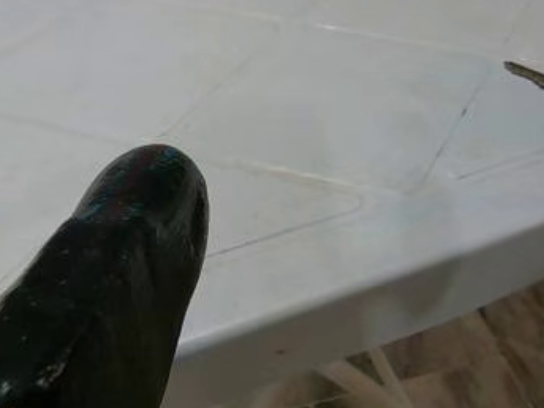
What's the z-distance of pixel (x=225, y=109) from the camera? 29.1 centimeters
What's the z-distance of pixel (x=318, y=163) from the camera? 26.0 centimeters
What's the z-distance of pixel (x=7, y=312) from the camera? 6.6 centimeters
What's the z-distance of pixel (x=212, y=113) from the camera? 28.9 centimeters
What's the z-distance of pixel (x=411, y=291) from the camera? 22.2 centimeters
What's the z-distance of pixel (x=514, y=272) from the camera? 23.2 centimeters
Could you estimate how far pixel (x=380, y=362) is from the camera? 84.0 centimeters
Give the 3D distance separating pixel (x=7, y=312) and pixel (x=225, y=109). 23.1 centimeters
